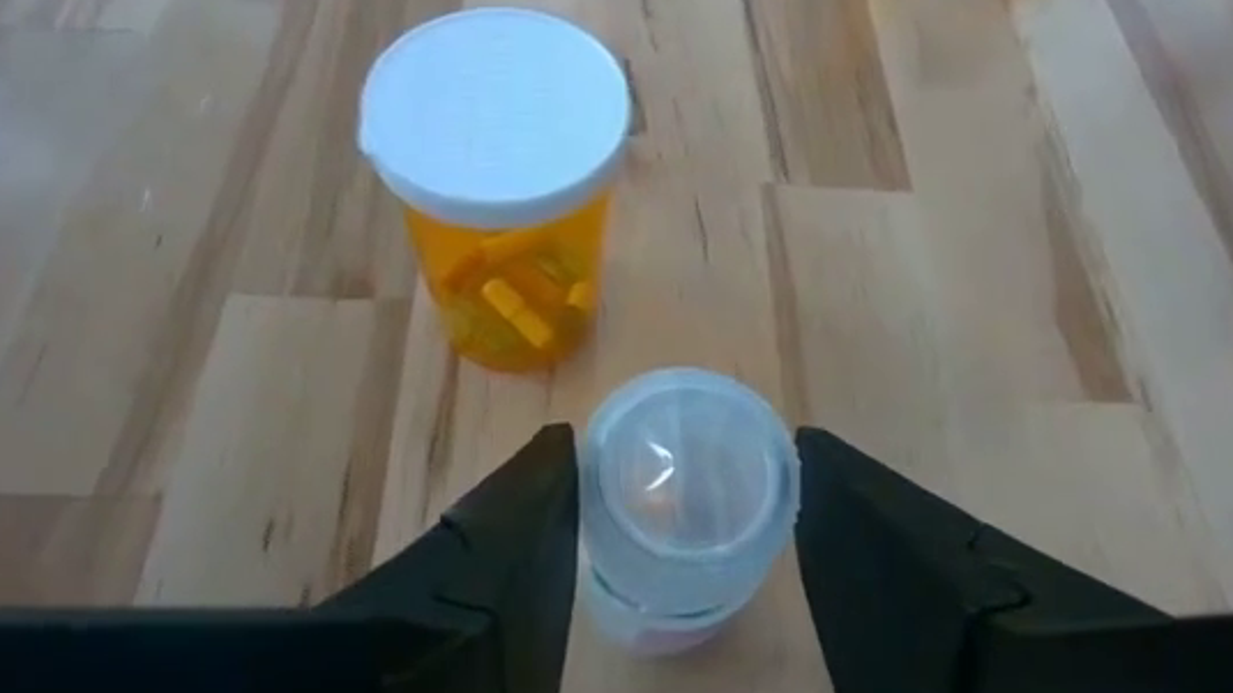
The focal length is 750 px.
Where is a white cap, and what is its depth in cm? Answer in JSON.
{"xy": [494, 113], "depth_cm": 12.4}
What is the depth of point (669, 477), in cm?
10.2
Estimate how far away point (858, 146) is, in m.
0.217
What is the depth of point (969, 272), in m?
0.197
